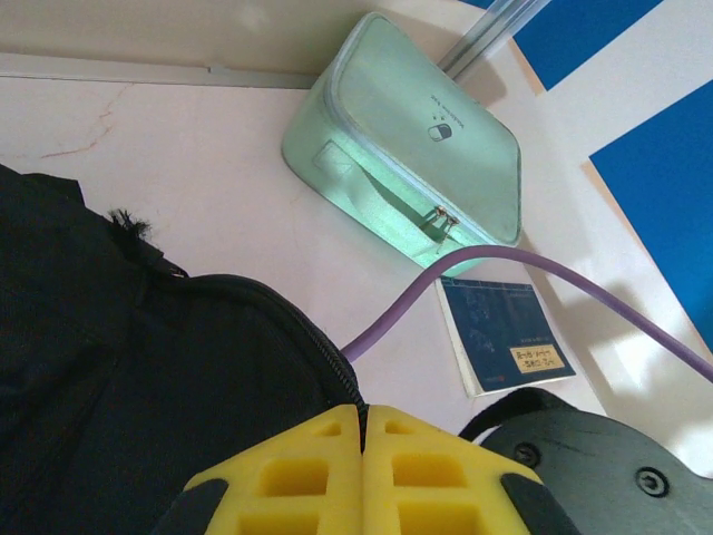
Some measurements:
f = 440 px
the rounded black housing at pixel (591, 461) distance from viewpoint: 10.1 cm
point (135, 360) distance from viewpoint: 24.6 cm
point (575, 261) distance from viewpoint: 65.4 cm
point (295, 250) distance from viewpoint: 39.6 cm
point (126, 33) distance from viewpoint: 37.5 cm
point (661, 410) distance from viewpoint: 62.4 cm
